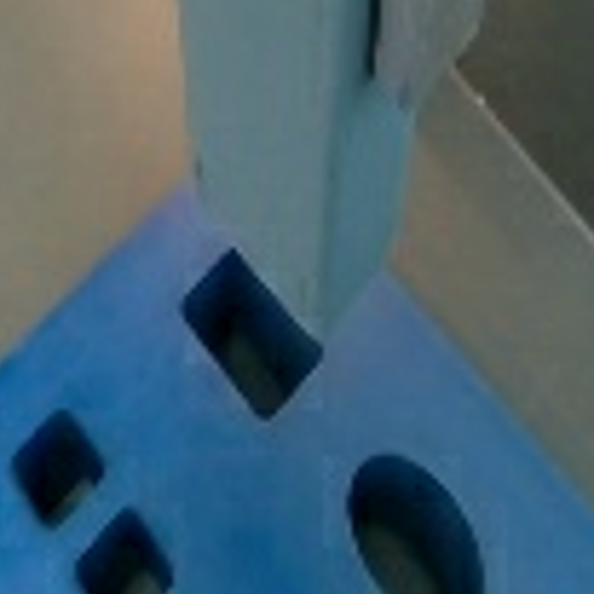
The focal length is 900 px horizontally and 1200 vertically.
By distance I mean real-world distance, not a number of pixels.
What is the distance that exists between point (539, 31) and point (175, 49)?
15.8cm

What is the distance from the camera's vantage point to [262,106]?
0.504 feet

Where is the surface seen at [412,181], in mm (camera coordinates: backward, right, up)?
(-379, 48, 37)

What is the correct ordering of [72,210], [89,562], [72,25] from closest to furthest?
[89,562]
[72,210]
[72,25]

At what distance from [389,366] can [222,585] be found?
7.4cm

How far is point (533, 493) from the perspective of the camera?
11.10 inches

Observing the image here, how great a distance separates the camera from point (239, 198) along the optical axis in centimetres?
18.0

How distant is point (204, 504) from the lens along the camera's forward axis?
0.274 meters

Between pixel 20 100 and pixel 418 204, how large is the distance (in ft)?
0.571

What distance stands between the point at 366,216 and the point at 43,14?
0.278 meters

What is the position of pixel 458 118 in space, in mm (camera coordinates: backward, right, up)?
(-393, 70, 59)

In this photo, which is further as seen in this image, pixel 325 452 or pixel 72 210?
pixel 72 210

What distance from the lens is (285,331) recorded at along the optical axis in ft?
1.018

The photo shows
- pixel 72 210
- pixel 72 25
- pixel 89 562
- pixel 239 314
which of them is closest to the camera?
pixel 89 562

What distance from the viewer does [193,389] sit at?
11.29 inches

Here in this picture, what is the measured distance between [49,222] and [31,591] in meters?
0.134

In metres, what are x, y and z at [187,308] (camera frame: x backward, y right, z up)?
(-0.304, -0.037, -0.002)

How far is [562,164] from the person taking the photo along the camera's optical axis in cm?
37.6

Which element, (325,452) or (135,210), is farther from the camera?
(135,210)

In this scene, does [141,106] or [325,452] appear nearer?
[325,452]

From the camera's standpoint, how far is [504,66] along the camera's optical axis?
38.4cm

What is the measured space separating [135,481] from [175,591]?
0.027 m

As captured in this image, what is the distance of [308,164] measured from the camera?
0.498ft
